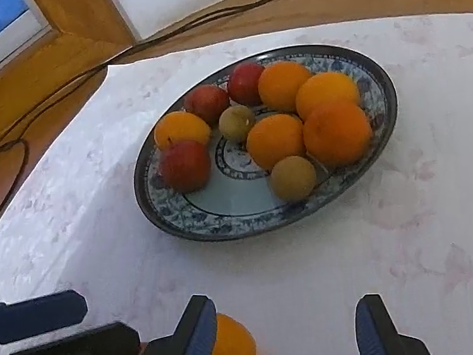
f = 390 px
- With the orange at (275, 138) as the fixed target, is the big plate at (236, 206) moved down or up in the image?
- Up
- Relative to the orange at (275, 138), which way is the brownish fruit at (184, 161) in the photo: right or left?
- Left
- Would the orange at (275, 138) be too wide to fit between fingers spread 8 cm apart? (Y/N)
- N
